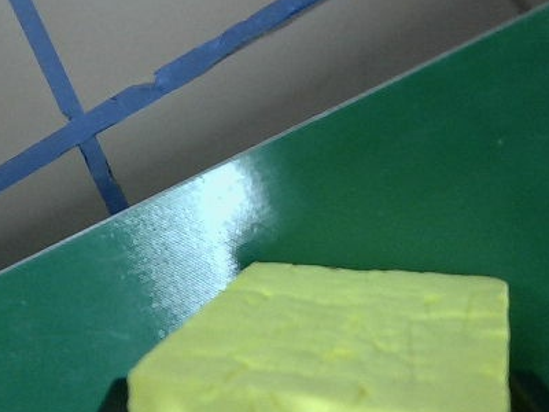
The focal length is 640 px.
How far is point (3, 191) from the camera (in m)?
0.279
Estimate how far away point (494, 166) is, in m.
0.140
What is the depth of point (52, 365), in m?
0.195
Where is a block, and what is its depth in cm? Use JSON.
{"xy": [317, 379], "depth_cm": 11.1}
